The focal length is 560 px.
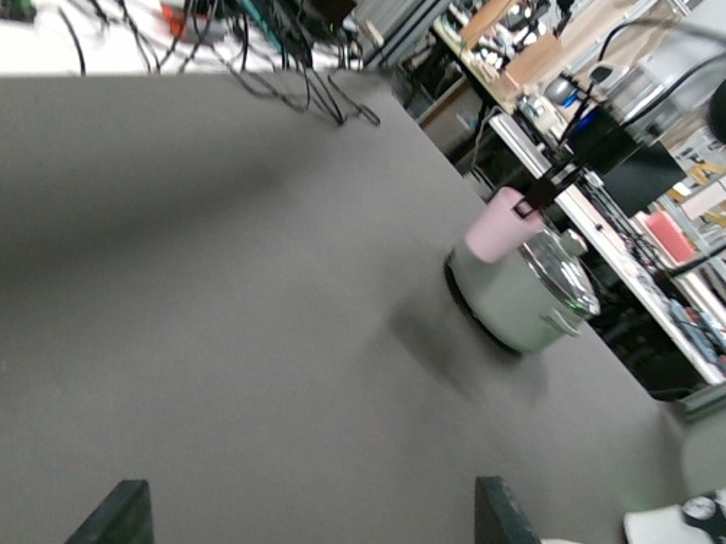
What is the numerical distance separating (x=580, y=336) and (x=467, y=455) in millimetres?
742

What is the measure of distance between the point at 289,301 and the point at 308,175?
278 mm

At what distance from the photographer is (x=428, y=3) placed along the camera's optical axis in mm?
1315

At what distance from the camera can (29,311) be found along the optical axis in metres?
0.395

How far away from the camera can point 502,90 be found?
265.7cm

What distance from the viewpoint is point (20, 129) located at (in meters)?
0.497

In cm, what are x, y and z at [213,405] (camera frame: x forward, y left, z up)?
(45.7, 12.4, -11.1)

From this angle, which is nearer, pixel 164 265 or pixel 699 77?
pixel 164 265

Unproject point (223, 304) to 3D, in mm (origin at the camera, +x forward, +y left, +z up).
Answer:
(540, 135, -32)

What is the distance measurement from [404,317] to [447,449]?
0.195m

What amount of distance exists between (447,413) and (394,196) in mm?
452

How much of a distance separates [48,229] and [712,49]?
2.221ft

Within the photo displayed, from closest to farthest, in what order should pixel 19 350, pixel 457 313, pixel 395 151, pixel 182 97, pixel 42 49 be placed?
pixel 19 350
pixel 42 49
pixel 182 97
pixel 457 313
pixel 395 151

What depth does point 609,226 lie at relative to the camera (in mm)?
2645

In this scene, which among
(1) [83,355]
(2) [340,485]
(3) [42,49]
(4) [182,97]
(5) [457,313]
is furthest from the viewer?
(5) [457,313]

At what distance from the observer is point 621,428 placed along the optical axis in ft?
3.701

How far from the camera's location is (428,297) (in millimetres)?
869

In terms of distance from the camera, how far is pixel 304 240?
0.715 meters

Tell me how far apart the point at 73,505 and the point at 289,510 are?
0.564ft

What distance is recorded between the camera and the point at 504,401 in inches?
32.83

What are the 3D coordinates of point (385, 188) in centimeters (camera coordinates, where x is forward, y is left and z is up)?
(100.9, -3.9, 14.7)

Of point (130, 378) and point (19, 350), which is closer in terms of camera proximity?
point (19, 350)

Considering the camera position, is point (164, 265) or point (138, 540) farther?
point (164, 265)
